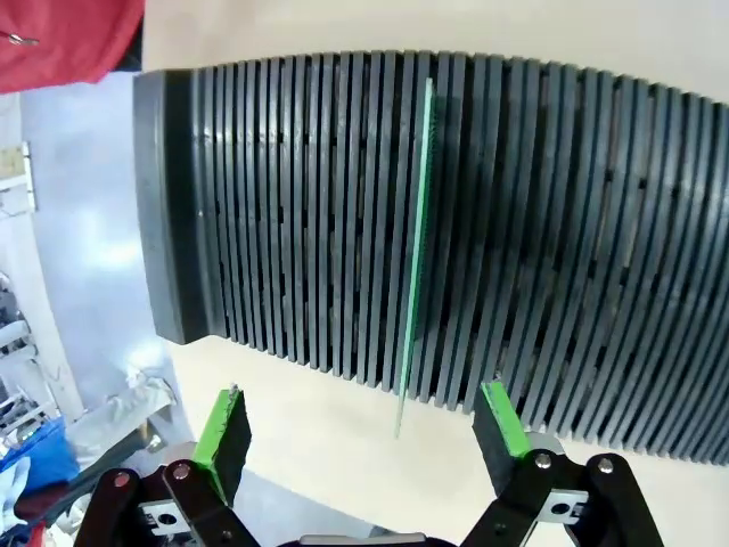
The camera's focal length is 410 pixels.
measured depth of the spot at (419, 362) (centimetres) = 21.6
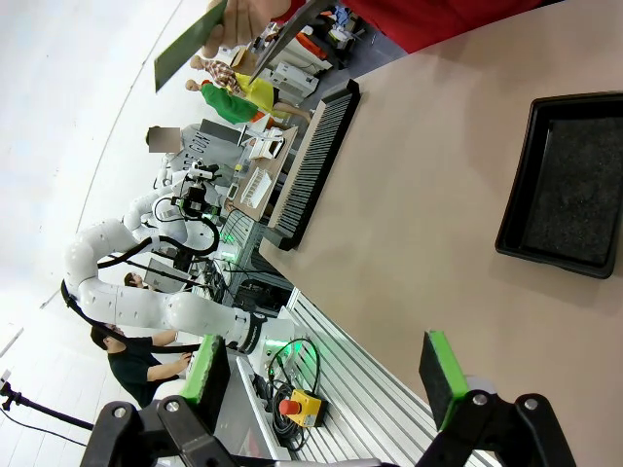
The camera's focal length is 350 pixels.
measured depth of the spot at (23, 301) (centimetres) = 348.4
